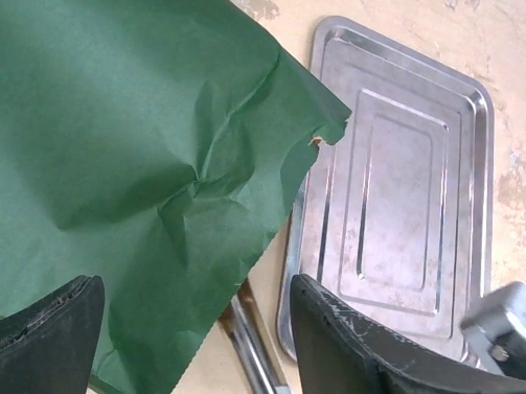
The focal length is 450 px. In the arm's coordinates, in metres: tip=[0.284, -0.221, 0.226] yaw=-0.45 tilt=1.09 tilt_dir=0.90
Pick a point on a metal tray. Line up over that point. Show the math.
Metal tray: pixel (391, 217)
Spot straight below the gripper: (143, 288)
Gap right in the picture ≈ 0.293 m
Gap up in the picture ≈ 0.081 m
Picture right, in the arm's axes = (cos(yaw), sin(yaw)) = (cos(-0.45), sin(-0.45)) = (0.900, -0.435)
Picture up, in the arm's axes = (-sin(yaw), cos(yaw)) = (0.435, 0.900)
Move = gap right × picture right + gap up × picture up = 0.293 × (0.900, -0.435) + 0.081 × (0.435, 0.900) = (0.299, -0.055) m
Target = tip + move = (0.284, -0.221) + (0.299, -0.055) = (0.583, -0.276) m
Length of the move = √(0.299² + (-0.055)²) = 0.304 m
Lined up already (within 0.02 m)? 0.304 ≥ 0.02, so no
